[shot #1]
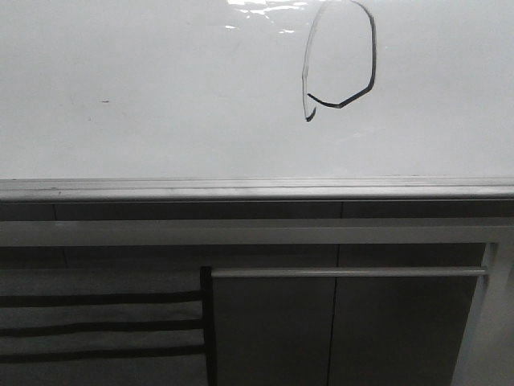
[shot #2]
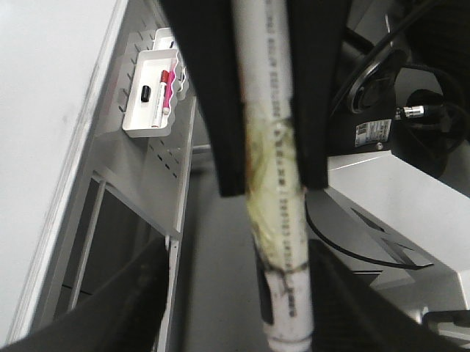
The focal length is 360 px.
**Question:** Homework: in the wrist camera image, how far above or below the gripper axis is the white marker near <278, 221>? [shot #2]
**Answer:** 26 millimeters up

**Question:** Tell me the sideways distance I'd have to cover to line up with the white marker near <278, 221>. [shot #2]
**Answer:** 11 millimeters to the right

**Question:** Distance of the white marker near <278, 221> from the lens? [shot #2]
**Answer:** about 90 millimeters

